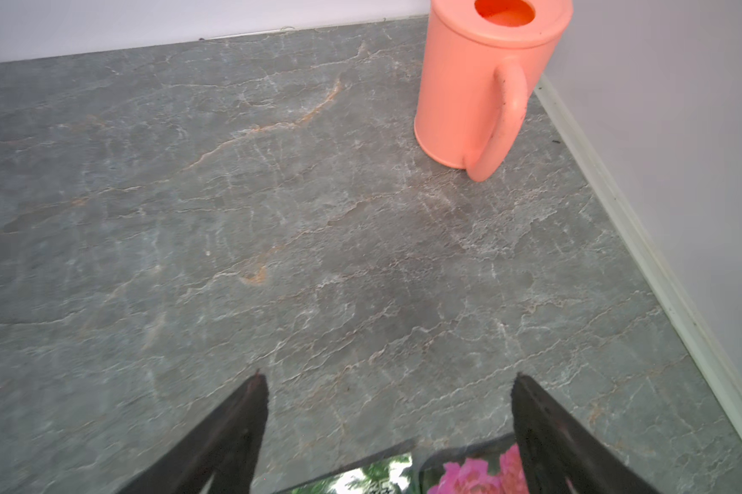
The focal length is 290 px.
[request] Before grasping the salmon-pink plastic watering can, does the gripper need to go left? Yes or no?
[reply] No.
[request] How far forward along the gripper's axis does the salmon-pink plastic watering can sit relative to the gripper's fingertips?
[reply] 14.9 centimetres.
